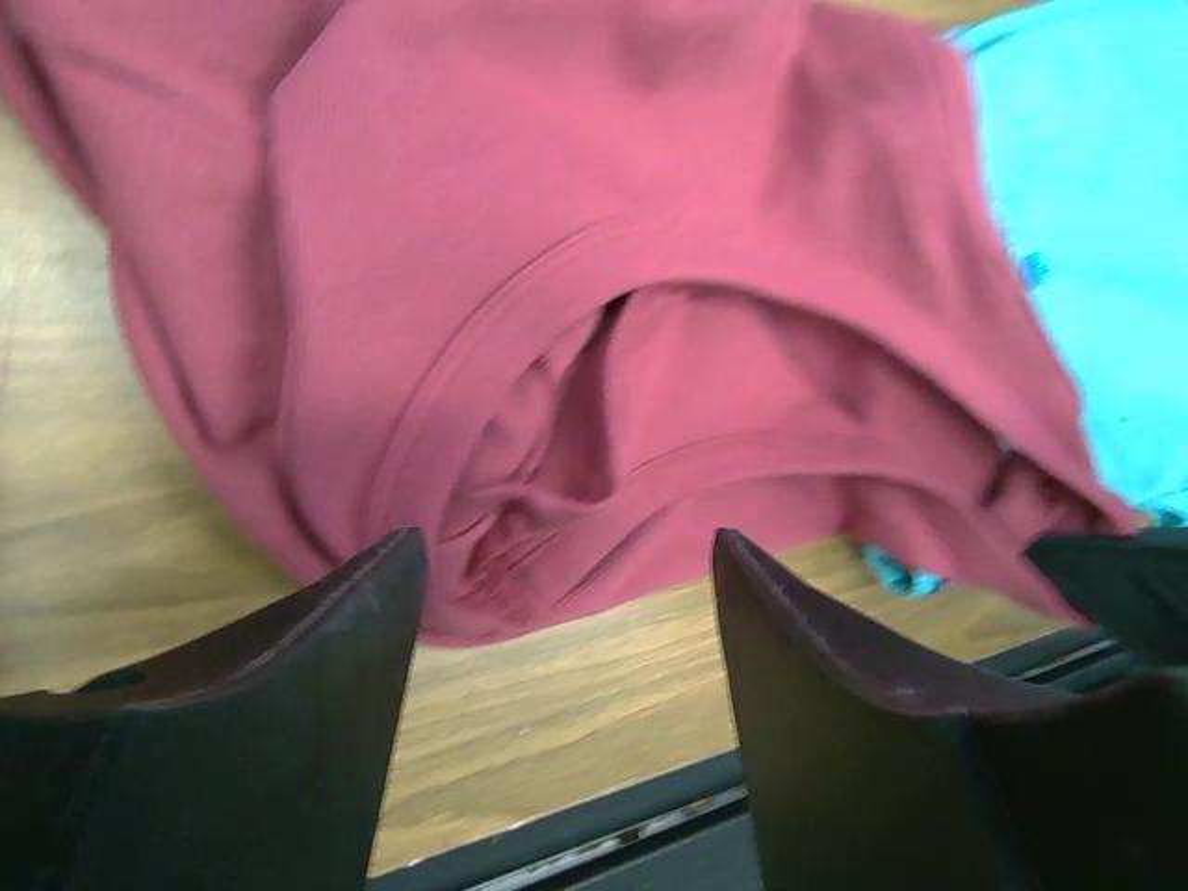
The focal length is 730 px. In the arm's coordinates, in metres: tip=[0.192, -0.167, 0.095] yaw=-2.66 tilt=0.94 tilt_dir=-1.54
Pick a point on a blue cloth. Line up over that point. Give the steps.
Blue cloth: pixel (1079, 78)
Where the gripper would land: (473, 515)
Gap right in the picture ~ 0.284 m
Gap up in the picture ~ 0.175 m
Picture right, in the arm's axes = (cos(yaw), sin(yaw)) = (cos(-2.66), sin(-2.66)) = (-0.886, -0.463)
Picture up, in the arm's axes = (-sin(yaw), cos(yaw)) = (0.463, -0.886)
Move = gap right * picture right + gap up * picture up = 0.284 * (-0.886, -0.463) + 0.175 * (0.463, -0.886) = (-0.171, -0.287) m
Goal = tip + move = (0.192, -0.167) + (-0.171, -0.287) = (0.021, -0.454) m
Length of the move = sqrt((-0.171)**2 + (-0.287)**2) = 0.334 m
Lined up already (within 0.02 m)? 0.334 >= 0.02, so no
